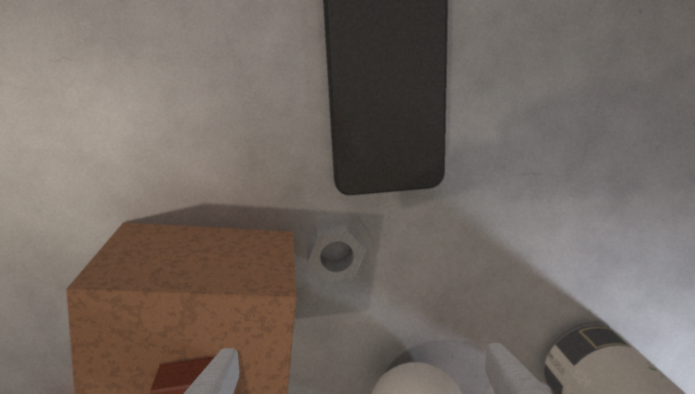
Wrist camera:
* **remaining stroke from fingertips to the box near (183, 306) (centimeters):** 4.7
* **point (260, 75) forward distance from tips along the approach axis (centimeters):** 12.5
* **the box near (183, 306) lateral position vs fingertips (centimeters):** 8.2 to the left
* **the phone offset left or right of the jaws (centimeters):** 1.8 to the right
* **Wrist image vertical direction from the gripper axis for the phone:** up
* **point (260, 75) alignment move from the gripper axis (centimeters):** 5.5 to the left / 10.4 up
